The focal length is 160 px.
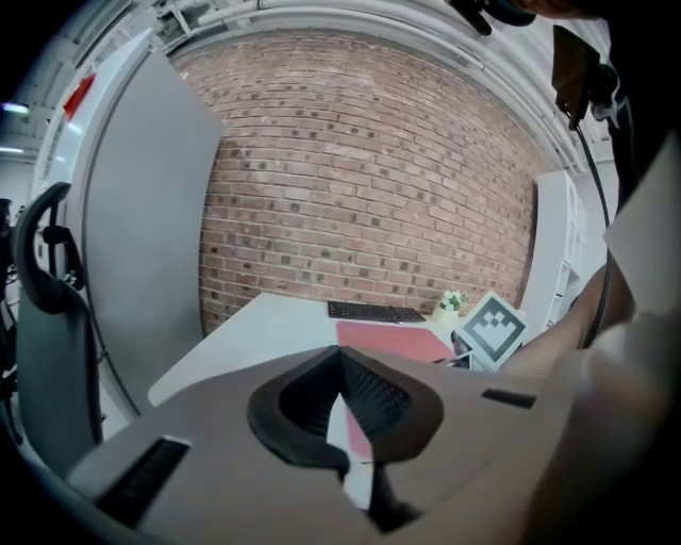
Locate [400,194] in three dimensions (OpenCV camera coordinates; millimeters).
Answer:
(289, -351, 674)

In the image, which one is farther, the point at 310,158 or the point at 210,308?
the point at 210,308

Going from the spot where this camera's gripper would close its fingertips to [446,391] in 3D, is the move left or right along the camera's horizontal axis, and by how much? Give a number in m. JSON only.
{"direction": "right", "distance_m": 0.036}

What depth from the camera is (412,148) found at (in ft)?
2.068

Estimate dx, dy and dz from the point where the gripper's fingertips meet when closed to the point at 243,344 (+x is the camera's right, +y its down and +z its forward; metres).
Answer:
(-0.249, 0.135, 0.243)

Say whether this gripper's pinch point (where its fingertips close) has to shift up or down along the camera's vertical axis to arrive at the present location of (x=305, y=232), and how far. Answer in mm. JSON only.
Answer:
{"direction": "up", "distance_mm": 217}

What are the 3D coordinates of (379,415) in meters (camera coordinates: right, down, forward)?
(0.022, 0.076, 0.066)

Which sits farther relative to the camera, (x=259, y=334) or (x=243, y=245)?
(x=243, y=245)

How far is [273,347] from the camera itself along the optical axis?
371 mm

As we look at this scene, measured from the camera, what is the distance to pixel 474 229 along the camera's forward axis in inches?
28.97

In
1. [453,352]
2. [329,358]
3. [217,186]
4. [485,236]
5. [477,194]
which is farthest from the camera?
[485,236]

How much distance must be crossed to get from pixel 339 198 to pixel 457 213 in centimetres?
62.4

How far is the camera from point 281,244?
0.677 m

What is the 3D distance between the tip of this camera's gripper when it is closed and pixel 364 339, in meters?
0.417

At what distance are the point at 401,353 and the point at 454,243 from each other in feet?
2.183

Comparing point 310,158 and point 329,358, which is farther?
point 310,158

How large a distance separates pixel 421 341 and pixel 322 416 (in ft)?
1.803

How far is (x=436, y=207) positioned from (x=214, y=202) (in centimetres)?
107.3

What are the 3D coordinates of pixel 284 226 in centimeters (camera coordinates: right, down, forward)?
(-23.0, -19.1, 66.3)

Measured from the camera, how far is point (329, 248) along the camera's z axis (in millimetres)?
698

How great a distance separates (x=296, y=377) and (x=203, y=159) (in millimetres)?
818

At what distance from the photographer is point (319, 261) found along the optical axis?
2.314ft

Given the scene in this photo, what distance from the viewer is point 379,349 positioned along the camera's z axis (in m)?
0.439

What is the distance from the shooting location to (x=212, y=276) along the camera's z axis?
67.4cm

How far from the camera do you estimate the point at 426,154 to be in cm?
64.0

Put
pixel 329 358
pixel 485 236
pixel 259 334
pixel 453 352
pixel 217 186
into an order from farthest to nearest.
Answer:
1. pixel 485 236
2. pixel 217 186
3. pixel 453 352
4. pixel 259 334
5. pixel 329 358

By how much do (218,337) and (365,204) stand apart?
716 millimetres
